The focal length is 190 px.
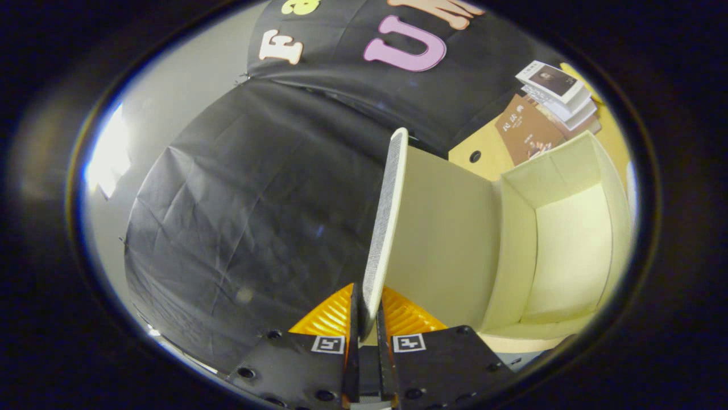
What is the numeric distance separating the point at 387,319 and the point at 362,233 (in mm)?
581

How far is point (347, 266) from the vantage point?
2.016 ft

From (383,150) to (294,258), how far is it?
2.050 feet

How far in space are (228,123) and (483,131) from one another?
1.09m

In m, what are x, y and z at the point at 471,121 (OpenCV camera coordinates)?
(0.484, -0.493, 0.689)

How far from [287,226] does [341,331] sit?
559mm

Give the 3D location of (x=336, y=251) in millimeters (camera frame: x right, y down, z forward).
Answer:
(-109, 152, 616)

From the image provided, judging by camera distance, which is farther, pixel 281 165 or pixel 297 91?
pixel 297 91

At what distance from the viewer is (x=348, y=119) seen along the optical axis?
0.76 metres

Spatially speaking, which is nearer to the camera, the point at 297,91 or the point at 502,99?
the point at 502,99

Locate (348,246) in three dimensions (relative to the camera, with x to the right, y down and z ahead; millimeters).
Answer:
(-72, 138, 636)

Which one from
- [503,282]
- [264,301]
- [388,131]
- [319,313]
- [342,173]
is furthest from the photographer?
[388,131]

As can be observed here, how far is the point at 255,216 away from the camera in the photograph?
53.5 centimetres

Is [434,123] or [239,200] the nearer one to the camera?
[239,200]

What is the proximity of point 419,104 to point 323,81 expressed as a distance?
0.51m

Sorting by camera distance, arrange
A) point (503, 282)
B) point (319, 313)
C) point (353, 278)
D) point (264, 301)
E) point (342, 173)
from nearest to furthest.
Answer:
point (319, 313)
point (503, 282)
point (264, 301)
point (353, 278)
point (342, 173)

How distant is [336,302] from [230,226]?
1.904 feet

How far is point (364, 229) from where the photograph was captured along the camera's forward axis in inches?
26.58

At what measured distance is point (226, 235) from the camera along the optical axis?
475 mm

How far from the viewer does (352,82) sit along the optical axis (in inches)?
27.70

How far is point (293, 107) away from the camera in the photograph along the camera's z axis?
685mm

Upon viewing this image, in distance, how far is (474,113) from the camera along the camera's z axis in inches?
25.34

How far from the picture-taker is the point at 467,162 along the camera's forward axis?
2.142ft
